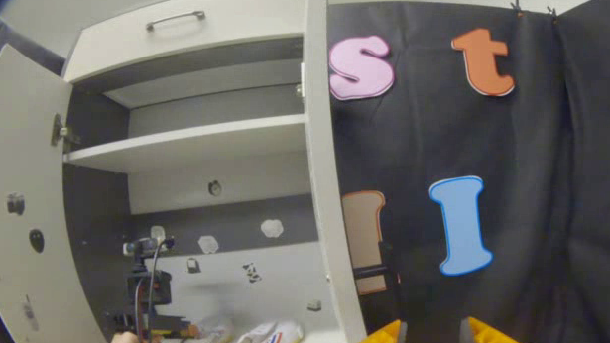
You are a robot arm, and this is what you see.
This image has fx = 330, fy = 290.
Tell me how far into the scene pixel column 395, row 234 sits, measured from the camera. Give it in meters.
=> Estimated at 0.748 meters.
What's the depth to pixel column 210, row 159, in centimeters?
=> I'd say 70.4 centimeters.
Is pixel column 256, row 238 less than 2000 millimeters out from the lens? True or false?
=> true
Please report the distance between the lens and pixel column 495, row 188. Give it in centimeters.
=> I'd say 70.4 centimeters.
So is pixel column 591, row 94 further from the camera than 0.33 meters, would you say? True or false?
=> true
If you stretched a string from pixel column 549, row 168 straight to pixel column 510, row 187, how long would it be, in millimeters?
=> Around 131 millimeters, point to point.
